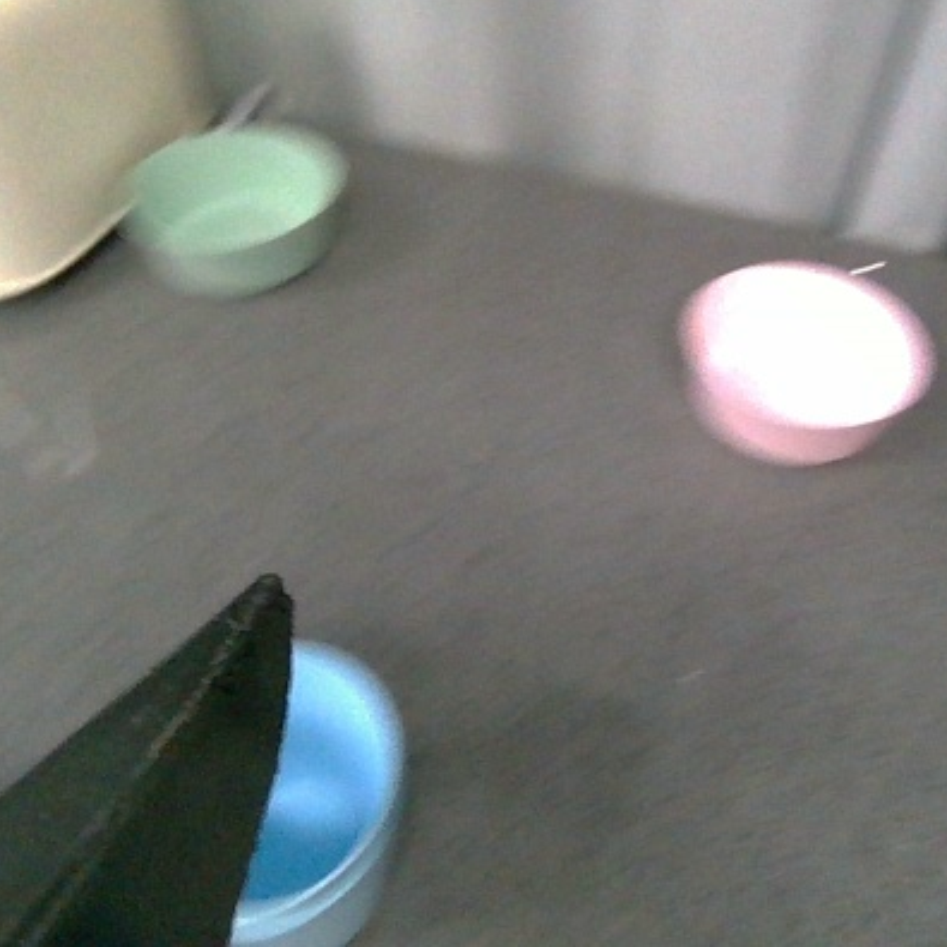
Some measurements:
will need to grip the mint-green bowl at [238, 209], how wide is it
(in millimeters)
It's about 121 millimeters across.
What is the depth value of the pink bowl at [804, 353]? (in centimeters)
About 53.3 centimeters.
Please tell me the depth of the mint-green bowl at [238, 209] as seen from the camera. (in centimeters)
It's 59.3 centimeters away.
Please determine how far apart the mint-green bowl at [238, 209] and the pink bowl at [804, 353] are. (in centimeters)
My estimate is 35.4 centimeters.
